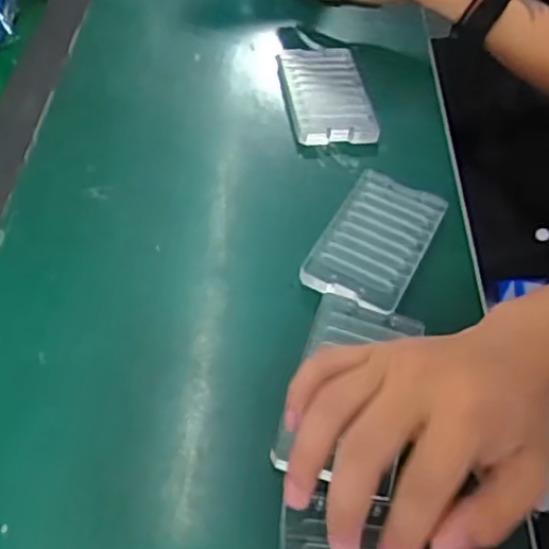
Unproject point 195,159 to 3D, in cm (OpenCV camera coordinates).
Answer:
(-6.4, -9.4, 54.6)

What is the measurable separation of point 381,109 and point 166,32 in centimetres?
23.9

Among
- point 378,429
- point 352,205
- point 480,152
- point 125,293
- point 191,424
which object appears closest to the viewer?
point 378,429

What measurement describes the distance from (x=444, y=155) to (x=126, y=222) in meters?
0.268

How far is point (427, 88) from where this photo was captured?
636 mm

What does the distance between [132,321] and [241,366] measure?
0.261ft

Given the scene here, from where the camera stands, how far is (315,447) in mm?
321

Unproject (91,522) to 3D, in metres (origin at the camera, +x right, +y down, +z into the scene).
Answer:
(-0.098, 0.132, 0.363)

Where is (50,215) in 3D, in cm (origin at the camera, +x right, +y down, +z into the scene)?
(-16.7, -4.4, 49.1)

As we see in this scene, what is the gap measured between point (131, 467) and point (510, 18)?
50.3 cm

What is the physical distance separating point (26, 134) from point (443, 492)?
42.9 centimetres

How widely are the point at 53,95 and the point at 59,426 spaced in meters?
0.322

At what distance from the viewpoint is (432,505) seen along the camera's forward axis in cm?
30.4

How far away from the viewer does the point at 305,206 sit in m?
0.521

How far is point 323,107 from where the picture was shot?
58.3cm

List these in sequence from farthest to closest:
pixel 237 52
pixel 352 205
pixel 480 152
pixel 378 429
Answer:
1. pixel 480 152
2. pixel 237 52
3. pixel 352 205
4. pixel 378 429

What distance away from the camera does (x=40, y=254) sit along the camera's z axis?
469 millimetres

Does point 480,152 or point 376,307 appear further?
point 480,152

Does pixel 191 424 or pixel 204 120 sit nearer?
pixel 191 424

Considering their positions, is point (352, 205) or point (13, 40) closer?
point (352, 205)

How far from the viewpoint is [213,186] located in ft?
1.730

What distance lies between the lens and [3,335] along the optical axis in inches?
16.80

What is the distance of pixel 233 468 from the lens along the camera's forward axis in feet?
1.276
